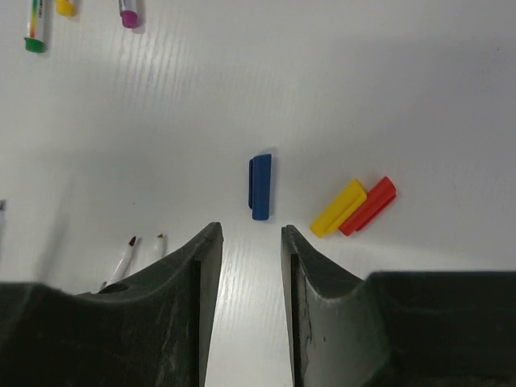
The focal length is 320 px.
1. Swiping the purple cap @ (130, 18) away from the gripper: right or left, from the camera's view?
Left.
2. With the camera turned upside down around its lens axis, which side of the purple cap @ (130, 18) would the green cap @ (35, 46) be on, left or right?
Right.
